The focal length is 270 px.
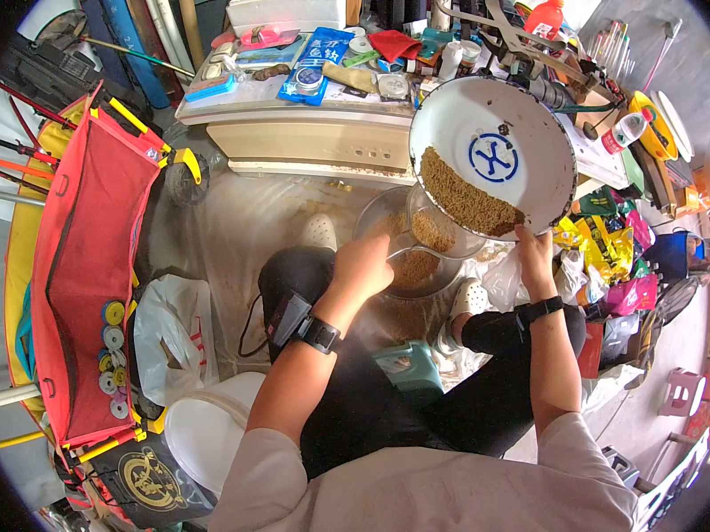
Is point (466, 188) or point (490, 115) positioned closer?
point (490, 115)

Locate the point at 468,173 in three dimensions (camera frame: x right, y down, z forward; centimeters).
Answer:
(18.9, -15.5, 40.8)

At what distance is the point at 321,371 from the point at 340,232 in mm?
628

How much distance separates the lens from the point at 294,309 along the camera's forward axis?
0.326 metres

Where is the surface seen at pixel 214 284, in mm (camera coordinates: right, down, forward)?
(-501, 66, 878)

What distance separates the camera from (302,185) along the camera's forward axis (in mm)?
916

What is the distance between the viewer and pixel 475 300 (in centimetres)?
79.7

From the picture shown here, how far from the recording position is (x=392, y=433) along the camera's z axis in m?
0.387

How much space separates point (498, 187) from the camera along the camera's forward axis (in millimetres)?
388

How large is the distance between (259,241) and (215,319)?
1.044 feet

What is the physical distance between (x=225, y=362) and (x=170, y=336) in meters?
0.228

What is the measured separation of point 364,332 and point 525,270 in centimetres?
58.2

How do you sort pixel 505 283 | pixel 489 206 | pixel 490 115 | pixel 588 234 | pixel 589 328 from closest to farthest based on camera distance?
pixel 490 115 → pixel 505 283 → pixel 489 206 → pixel 589 328 → pixel 588 234

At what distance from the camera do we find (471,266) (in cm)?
85.7

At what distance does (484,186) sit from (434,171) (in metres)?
0.091

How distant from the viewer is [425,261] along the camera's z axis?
0.860 metres

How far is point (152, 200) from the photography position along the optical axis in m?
0.924

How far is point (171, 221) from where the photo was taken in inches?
35.15

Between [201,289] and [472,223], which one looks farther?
[201,289]

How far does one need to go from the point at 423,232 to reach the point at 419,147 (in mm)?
181

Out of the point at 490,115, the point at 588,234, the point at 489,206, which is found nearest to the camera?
the point at 490,115

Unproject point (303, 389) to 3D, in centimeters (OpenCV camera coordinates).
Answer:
(-6.6, 15.7, 31.5)

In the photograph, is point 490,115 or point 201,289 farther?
point 201,289
